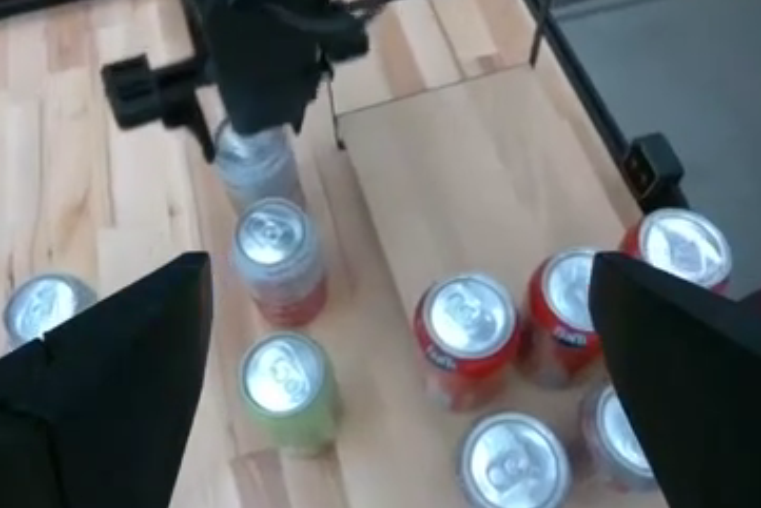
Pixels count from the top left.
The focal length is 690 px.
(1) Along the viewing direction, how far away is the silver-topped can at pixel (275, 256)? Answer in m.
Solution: 0.499 m
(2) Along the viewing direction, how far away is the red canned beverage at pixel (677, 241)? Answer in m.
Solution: 0.425 m
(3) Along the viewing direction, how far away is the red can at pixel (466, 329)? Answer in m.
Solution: 0.402 m
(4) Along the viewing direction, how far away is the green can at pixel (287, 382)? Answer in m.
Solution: 0.436 m
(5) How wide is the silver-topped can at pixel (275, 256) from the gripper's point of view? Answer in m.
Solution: 0.062 m
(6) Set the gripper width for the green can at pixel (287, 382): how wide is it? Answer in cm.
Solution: 5.7 cm
